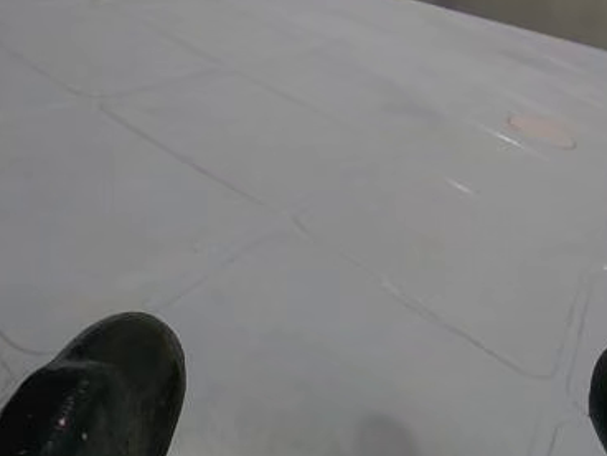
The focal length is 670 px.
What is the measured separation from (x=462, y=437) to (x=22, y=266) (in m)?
0.123

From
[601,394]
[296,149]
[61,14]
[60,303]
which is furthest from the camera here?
[61,14]

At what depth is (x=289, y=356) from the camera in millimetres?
175

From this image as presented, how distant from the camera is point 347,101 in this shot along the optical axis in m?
0.382

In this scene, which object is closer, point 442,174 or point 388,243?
point 388,243

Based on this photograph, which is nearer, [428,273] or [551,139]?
[428,273]

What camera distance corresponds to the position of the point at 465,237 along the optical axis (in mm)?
266

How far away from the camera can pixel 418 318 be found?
0.677ft

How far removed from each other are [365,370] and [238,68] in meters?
0.245

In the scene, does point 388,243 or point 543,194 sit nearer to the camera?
point 388,243

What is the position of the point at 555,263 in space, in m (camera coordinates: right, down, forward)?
(0.102, 0.014, 0.265)

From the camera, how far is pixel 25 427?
0.066 meters

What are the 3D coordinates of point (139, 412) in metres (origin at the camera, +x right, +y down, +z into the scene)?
(-0.020, 0.023, 0.082)

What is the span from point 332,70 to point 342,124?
94 mm

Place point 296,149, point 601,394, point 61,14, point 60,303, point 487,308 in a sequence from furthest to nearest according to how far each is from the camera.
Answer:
point 61,14
point 296,149
point 487,308
point 60,303
point 601,394

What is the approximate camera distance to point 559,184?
1.167ft

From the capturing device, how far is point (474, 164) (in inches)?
13.63

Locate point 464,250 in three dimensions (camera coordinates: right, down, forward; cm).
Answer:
(6.3, 0.9, 25.5)

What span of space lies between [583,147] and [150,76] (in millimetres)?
271

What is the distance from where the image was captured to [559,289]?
24.6 cm

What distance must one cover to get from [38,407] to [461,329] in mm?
158

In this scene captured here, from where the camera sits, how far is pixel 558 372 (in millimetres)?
197

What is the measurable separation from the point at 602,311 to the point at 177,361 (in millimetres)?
190
